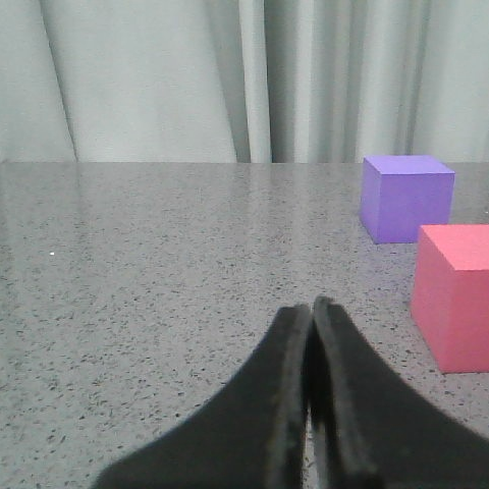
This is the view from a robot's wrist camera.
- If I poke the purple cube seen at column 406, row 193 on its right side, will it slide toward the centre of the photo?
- yes
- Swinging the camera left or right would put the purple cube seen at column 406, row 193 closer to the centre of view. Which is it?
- right
